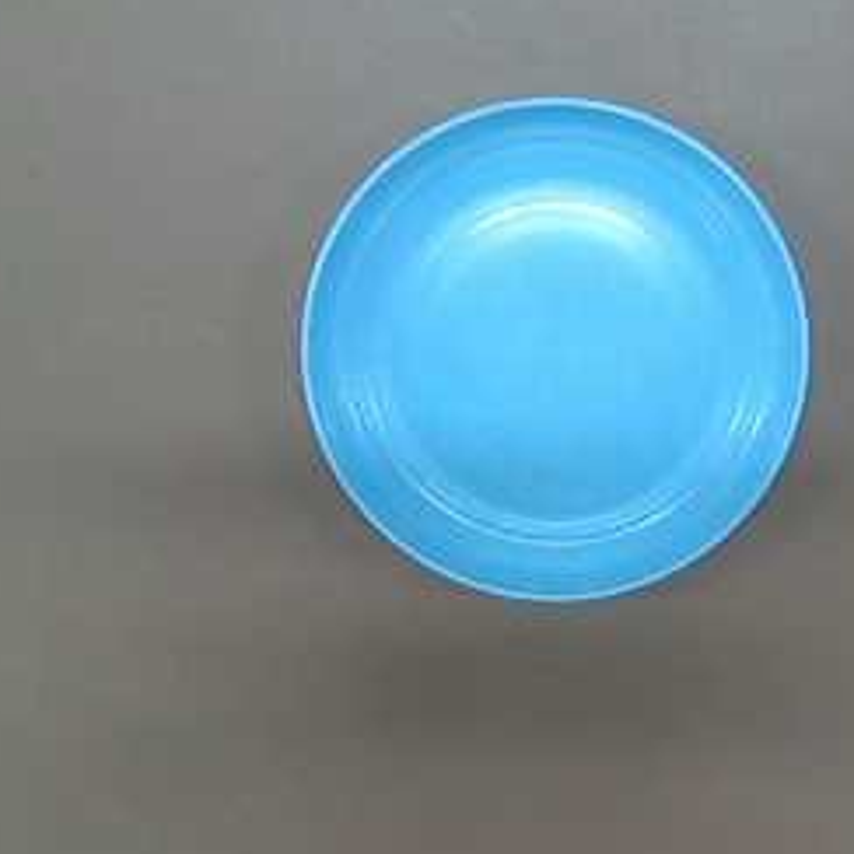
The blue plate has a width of 19.7 centimetres.
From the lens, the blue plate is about 54.3 centimetres away.
